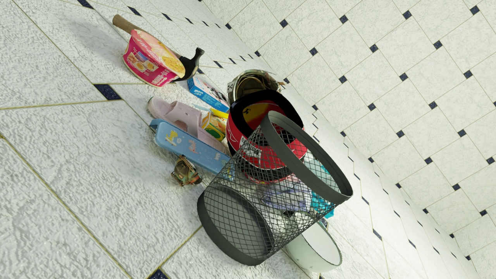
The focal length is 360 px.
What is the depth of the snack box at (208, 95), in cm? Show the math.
Edges: (189, 78), (227, 111)
Physical size: about 17.0 cm
Size in the image = sqrt((227 - 189)^2 + (111 - 78)^2) = 50 px
Distance = focal length * physical size / size in the image = 360 * 17.0 / 50 = 122.4 cm
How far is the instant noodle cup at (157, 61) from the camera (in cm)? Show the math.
Edges: (131, 31), (183, 75)
Physical size: about 19.5 cm
Size in the image = sqrt((183 - 131)^2 + (75 - 31)^2) = 68 px
Distance = focal length * physical size / size in the image = 360 * 19.5 / 68 = 103.2 cm
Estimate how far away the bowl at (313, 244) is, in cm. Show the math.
Edges: (304, 231), (332, 269)
Physical size: about 11.2 cm
Size in the image = sqrt((332 - 304)^2 + (269 - 231)^2) = 47 px
Distance = focal length * physical size / size in the image = 360 * 11.2 / 47 = 85.8 cm
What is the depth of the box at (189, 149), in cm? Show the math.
Edges: (149, 124), (224, 165)
Physical size: about 19.3 cm
Size in the image = sqrt((224 - 149)^2 + (165 - 124)^2) = 85 px
Distance = focal length * physical size / size in the image = 360 * 19.3 / 85 = 81.7 cm
